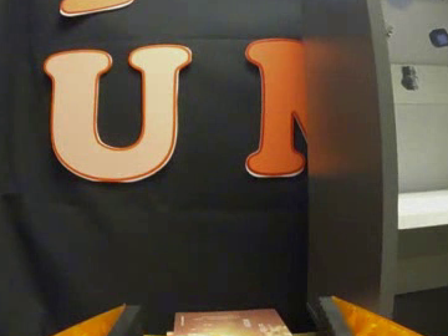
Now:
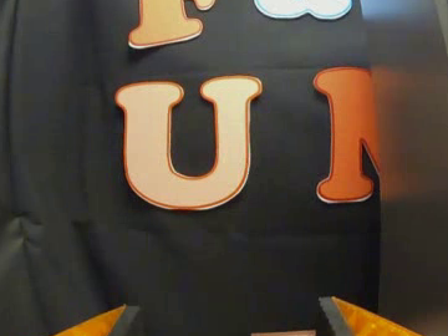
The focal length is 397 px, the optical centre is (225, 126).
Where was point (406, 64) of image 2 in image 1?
[338, 37]
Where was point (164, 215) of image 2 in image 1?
[91, 188]
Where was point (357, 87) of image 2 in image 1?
[290, 59]
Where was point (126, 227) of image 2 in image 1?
[53, 200]
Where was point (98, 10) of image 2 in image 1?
out of view
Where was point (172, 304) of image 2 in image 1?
[98, 280]
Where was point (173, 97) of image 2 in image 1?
[102, 66]
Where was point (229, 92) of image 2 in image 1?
[158, 61]
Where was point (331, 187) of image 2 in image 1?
[260, 161]
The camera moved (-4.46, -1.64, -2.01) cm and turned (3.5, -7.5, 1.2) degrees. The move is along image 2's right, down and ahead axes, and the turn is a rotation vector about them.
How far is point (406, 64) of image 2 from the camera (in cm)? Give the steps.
Match in image 1: (338, 37)
Lens distortion: too large to triangulate
Estimated depth ≈ 49.3 cm
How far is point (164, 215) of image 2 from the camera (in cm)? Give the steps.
Match in image 1: (91, 188)
Lens distortion: too large to triangulate
Estimated depth ≈ 79.6 cm
